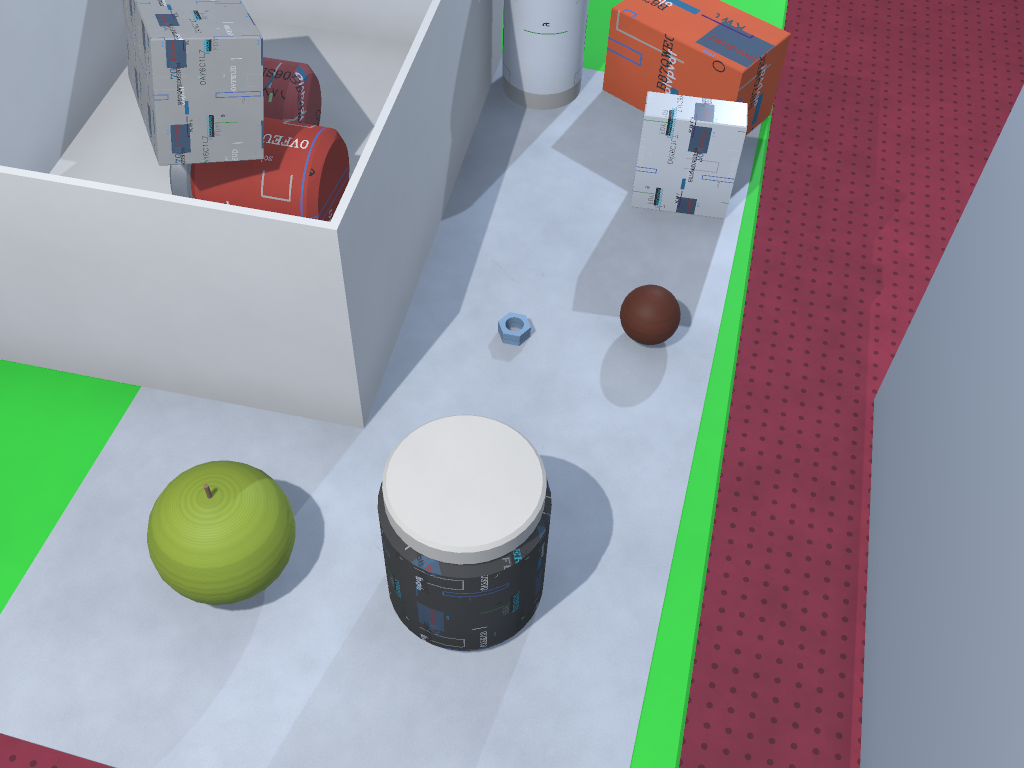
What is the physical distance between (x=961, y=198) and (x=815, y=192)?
0.239 m

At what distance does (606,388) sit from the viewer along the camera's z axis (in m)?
0.702

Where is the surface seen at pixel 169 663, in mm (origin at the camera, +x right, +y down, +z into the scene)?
(-183, 149, 579)

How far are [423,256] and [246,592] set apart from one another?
0.284 meters

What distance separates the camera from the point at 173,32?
24.69 inches

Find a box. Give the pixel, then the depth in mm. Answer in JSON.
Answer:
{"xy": [688, 154], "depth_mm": 763}

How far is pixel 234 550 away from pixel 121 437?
0.525ft

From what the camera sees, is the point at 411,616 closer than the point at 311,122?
Yes

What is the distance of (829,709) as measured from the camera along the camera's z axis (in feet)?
4.050

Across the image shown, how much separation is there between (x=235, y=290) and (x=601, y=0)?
1.752 ft

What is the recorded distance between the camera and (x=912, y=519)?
1.187 meters

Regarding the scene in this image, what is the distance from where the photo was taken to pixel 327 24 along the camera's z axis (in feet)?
3.043

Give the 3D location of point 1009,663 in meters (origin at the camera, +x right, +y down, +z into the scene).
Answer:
(0.379, 0.213, 0.827)

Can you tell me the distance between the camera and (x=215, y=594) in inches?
22.17

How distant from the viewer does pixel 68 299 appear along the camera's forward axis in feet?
2.091

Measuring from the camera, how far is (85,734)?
0.554 metres

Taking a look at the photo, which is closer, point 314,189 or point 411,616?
point 411,616

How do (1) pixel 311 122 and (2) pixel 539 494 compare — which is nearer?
(2) pixel 539 494
